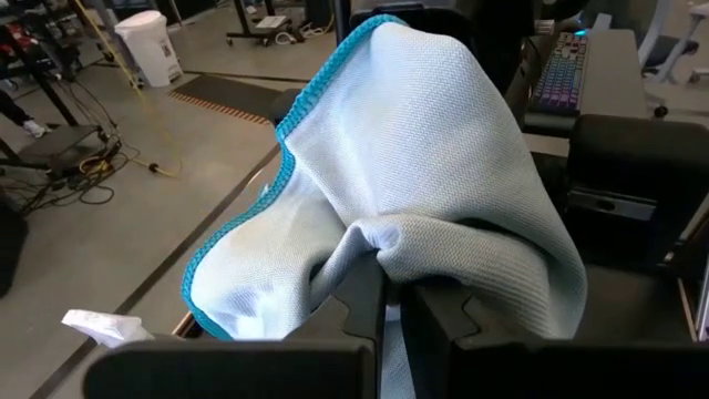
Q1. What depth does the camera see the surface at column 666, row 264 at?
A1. Its depth is about 57.7 cm.

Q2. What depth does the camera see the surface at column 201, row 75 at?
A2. Its depth is about 379.6 cm.

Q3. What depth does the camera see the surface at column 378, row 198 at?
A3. Its depth is about 10.2 cm.

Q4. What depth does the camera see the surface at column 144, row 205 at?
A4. Its depth is about 229.1 cm.

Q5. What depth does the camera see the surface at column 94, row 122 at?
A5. Its depth is about 303.7 cm.

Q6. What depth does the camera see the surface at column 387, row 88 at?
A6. Its depth is about 10.2 cm.

